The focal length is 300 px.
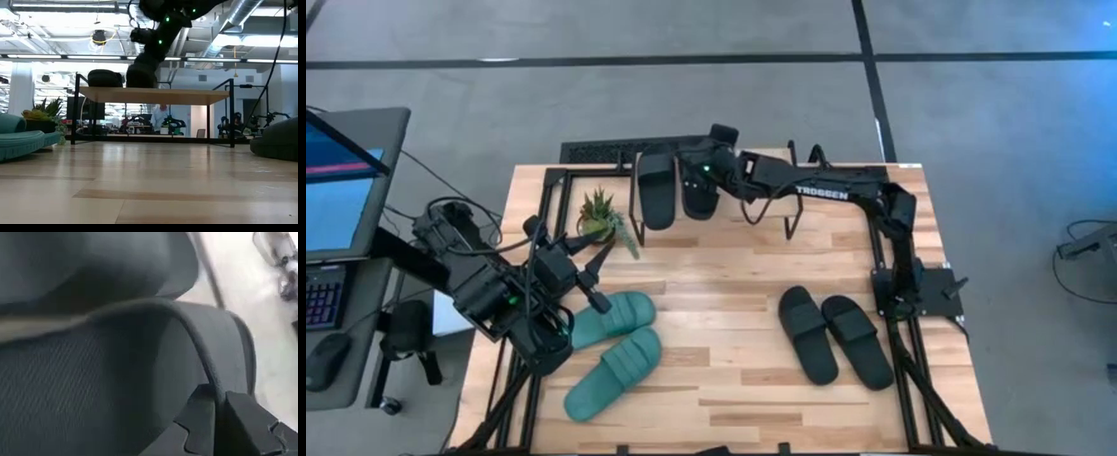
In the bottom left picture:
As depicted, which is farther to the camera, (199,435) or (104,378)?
(104,378)

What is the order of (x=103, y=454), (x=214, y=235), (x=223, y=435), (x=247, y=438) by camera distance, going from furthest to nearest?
(x=214, y=235) → (x=103, y=454) → (x=223, y=435) → (x=247, y=438)

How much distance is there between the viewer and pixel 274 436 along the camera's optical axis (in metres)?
0.064

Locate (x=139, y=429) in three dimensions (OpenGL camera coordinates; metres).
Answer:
(-0.004, -0.037, -0.132)

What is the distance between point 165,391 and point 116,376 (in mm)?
23

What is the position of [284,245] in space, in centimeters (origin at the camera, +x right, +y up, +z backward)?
(131.7, 96.0, -272.5)

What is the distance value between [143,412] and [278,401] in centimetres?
206.4

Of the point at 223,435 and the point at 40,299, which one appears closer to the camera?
the point at 223,435

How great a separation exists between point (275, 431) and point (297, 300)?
9.422 ft

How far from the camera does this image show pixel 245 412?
0.256 feet

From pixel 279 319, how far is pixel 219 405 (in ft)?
8.057

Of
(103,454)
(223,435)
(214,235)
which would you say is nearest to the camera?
(223,435)

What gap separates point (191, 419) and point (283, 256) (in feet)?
9.681

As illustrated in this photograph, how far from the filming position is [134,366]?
0.133 meters

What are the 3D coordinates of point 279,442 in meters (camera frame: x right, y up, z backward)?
(0.028, -0.021, -0.061)

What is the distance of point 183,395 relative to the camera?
0.135 meters

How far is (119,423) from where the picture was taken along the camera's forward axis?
130mm

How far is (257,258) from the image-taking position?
239.4cm

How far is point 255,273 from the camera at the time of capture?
2.316 metres

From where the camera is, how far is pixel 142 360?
0.133m

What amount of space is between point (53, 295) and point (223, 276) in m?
2.038

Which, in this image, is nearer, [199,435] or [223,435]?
[199,435]

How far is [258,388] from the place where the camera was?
6.135 ft
